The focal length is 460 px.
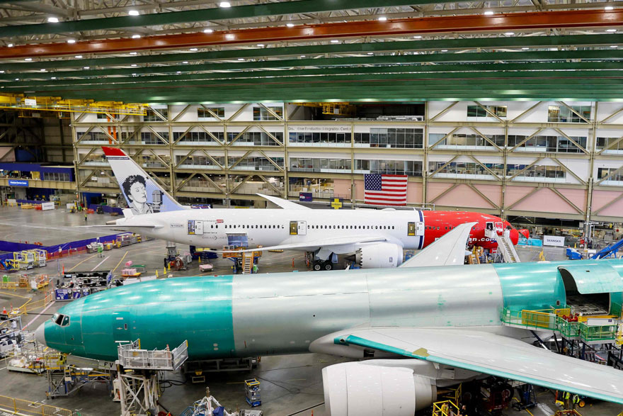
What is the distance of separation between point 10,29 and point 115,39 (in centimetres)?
503

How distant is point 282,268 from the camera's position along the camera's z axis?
38.0 meters

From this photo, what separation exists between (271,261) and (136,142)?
41243 millimetres

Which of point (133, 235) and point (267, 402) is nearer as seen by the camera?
point (267, 402)

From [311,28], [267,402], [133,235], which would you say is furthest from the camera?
[133,235]

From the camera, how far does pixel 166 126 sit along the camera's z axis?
68.4 m

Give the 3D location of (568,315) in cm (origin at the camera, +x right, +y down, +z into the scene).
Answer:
(1051, 437, 1889)

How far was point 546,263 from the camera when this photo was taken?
20609 mm

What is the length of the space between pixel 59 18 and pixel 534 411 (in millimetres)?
27044

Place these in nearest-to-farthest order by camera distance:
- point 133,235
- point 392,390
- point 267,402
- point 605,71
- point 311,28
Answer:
point 392,390 < point 267,402 < point 311,28 < point 605,71 < point 133,235

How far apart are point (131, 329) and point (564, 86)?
3596cm

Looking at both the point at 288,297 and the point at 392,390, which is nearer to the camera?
the point at 392,390

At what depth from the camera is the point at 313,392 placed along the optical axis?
19297 mm

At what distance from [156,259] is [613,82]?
128ft

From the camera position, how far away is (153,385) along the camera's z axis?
17.2 meters

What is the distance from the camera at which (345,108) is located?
2854 inches

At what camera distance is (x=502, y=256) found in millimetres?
35281

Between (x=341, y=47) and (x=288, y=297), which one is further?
(x=341, y=47)

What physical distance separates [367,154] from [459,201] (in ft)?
41.0

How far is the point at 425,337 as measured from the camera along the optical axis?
58.1 feet

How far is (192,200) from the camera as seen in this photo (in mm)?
73125

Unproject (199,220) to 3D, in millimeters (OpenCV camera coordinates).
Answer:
(-8846, 949, 36469)

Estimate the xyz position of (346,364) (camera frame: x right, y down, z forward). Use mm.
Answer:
(1231, 5496, 16250)
